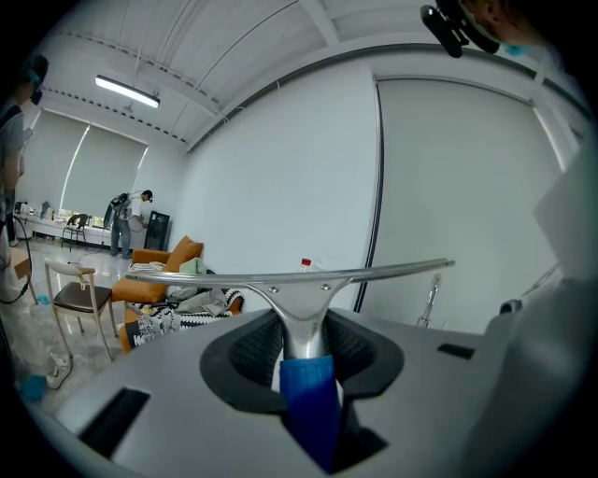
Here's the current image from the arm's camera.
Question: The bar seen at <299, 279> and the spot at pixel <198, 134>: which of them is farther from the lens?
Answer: The spot at pixel <198, 134>.

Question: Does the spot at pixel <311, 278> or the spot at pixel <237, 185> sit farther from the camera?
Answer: The spot at pixel <237, 185>.

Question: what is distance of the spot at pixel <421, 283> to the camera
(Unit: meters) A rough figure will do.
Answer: About 0.52 metres.

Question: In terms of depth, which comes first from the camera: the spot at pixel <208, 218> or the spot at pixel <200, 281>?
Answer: The spot at pixel <200, 281>.

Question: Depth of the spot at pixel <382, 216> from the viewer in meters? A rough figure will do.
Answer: About 0.66 metres.

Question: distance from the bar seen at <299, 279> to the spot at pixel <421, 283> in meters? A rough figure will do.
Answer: About 0.73 metres.

